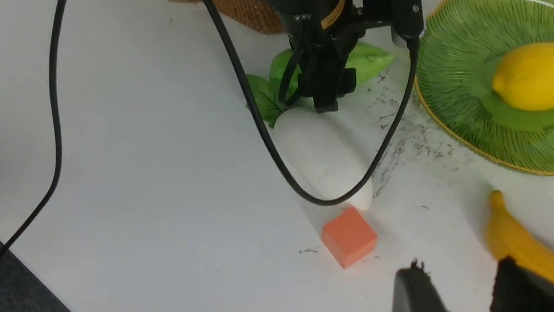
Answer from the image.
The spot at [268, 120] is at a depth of 55.2 cm.
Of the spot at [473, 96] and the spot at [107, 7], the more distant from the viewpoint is the spot at [107, 7].
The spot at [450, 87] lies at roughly 57.5 cm from the camera.
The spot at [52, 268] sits 49.3 cm from the camera.
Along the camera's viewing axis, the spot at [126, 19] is 65.7 cm out.
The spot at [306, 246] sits 49.2 cm from the camera.
